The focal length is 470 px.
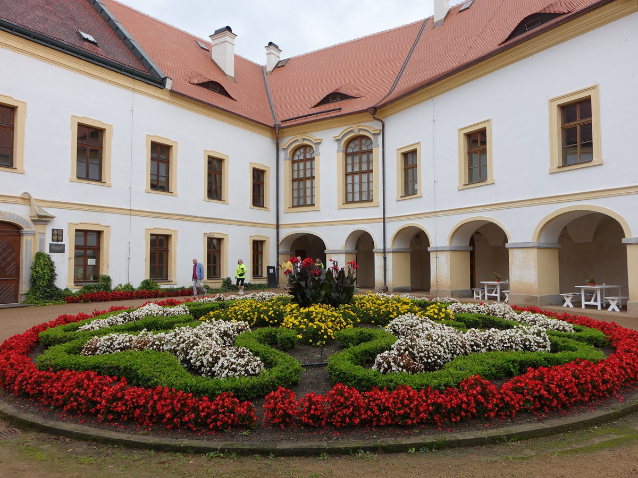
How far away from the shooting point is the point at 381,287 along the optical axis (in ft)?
69.5

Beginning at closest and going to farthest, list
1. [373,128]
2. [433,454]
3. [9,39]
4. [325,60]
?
[433,454] → [9,39] → [373,128] → [325,60]

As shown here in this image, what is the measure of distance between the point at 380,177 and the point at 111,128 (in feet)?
37.2

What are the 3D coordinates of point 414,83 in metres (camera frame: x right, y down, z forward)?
(4.14, -6.76, 20.38)

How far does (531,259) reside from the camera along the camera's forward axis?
50.1 ft

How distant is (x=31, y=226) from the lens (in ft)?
50.0

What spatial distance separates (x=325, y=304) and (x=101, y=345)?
14.0ft

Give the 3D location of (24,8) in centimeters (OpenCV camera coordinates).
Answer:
(-1013, -794, 1619)

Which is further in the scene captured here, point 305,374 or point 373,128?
point 373,128

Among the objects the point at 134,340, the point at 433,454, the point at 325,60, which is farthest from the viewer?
the point at 325,60

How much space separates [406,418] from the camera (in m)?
4.61

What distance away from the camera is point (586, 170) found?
13.8m

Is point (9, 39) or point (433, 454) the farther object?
point (9, 39)

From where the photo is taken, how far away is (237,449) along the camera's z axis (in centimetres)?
415

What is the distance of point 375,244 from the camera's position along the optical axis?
21562 millimetres

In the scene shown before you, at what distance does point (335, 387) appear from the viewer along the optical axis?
475cm

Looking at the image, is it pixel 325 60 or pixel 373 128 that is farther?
pixel 325 60

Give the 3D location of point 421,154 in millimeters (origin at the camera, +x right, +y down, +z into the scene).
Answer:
(4244, -3477, 19391)

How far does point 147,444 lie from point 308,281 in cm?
576

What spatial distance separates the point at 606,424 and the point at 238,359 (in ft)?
13.8

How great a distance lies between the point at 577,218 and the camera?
16.2m

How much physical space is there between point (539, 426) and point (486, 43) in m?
16.8

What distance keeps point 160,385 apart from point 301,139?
19.9m
